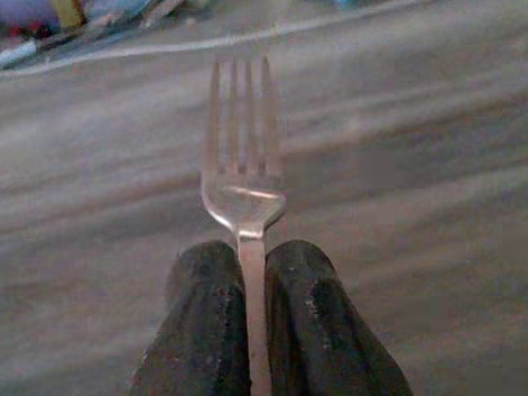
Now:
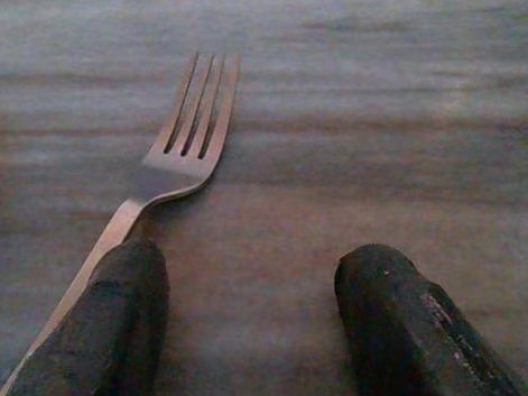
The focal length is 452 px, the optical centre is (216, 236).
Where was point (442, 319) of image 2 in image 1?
on the gripper
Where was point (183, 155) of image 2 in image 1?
moved
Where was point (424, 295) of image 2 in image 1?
on the gripper
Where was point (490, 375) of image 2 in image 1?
on the gripper
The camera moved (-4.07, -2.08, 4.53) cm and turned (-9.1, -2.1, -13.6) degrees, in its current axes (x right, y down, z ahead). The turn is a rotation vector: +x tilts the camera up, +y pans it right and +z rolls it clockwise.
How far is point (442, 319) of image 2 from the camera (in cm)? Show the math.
Match in image 1: it moves with the camera, so can't triangulate
Estimated depth: about 6.8 cm
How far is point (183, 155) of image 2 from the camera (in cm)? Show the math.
Match in image 1: it moved, so can't triangulate
Estimated depth: about 14.0 cm
